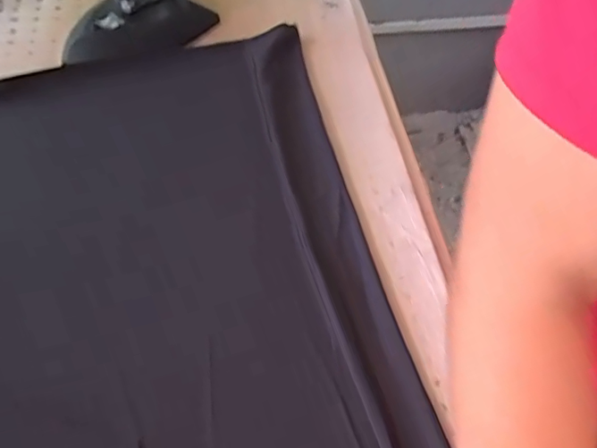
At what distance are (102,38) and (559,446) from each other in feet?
2.051

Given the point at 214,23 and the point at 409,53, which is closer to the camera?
the point at 214,23

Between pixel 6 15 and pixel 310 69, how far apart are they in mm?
388

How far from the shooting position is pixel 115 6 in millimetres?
645

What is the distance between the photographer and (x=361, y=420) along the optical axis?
38.6cm

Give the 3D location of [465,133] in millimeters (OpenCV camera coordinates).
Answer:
(567, -291, 1687)

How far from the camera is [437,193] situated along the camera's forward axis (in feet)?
5.406

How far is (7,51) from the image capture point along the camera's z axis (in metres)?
0.661

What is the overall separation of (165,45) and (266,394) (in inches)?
17.84

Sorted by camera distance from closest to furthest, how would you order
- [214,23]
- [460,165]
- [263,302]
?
[263,302] → [214,23] → [460,165]

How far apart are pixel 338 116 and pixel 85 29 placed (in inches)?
12.38

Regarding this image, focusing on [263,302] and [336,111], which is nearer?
[263,302]

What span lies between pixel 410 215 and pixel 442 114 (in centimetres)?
137.4

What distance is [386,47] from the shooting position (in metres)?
1.528

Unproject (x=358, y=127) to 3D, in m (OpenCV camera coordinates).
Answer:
(0.074, -0.108, 0.595)

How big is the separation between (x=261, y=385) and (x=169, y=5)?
498 mm

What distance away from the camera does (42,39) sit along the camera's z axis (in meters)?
0.682

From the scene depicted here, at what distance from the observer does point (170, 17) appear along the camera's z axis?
0.672m

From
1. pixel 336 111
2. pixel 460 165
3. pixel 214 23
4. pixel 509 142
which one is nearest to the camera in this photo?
pixel 509 142

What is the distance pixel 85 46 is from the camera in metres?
0.629

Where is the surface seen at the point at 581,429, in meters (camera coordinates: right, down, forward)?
(0.152, 0.110, 0.243)

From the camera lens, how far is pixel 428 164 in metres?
1.690

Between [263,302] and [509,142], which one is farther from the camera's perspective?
[263,302]
